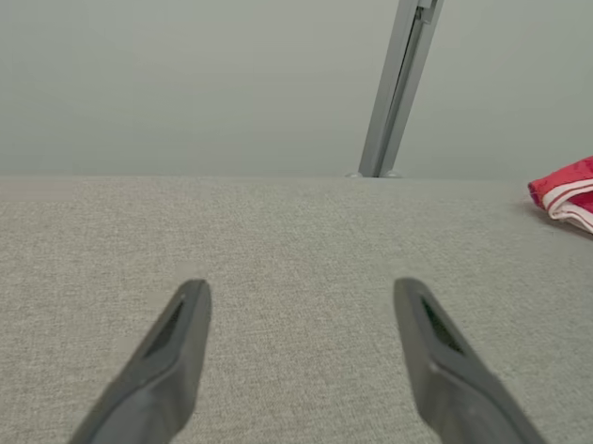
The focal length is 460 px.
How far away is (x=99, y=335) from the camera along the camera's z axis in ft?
0.678

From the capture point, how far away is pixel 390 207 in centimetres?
36.0

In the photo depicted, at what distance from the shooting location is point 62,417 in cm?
16.9

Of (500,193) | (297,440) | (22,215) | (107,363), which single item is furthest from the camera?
(500,193)

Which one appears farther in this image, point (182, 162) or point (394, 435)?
point (182, 162)

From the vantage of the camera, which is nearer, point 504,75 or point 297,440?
point 297,440

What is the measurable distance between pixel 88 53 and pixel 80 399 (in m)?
0.487

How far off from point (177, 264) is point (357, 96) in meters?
0.485

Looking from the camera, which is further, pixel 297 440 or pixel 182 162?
pixel 182 162

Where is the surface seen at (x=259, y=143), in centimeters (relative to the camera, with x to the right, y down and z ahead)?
(-5.1, -11.2, 66.8)

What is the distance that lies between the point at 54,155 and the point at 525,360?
23.11 inches

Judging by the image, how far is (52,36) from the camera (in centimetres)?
53.6

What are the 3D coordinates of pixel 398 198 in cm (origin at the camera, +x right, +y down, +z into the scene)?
(8.5, -1.9, 38.1)

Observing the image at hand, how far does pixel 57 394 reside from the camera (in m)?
0.178

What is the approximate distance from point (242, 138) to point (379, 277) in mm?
433

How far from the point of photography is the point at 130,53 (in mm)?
566

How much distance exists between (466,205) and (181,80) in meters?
0.392

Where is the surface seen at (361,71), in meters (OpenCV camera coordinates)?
(0.091, -0.210, 0.657)

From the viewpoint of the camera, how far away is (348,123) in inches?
27.17

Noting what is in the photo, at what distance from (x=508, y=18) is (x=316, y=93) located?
1.010 ft

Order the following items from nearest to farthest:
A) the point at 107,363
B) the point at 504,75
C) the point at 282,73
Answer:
1. the point at 107,363
2. the point at 282,73
3. the point at 504,75

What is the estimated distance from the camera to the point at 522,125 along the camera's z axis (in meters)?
0.782

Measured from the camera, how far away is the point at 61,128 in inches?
23.08
